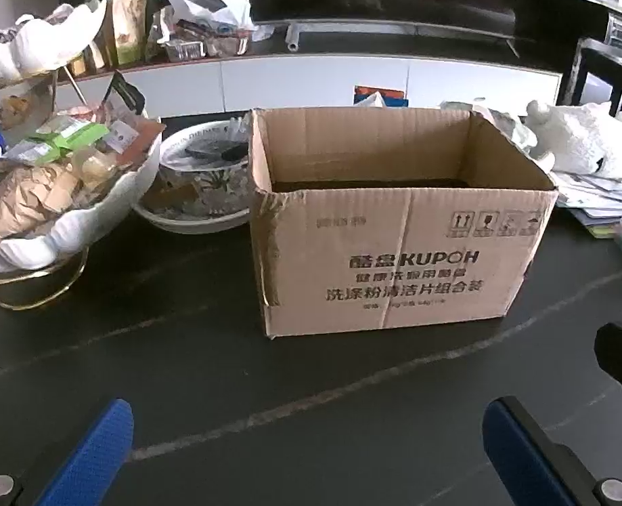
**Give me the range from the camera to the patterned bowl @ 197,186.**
Depth: 46 cm.

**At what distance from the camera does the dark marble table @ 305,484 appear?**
Close to 26 cm.

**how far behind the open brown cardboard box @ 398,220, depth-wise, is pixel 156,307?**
Around 10 cm, I think.

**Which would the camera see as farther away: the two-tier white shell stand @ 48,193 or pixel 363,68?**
Probably pixel 363,68.

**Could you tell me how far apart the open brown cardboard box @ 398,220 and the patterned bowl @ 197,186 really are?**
Just about 26 cm.

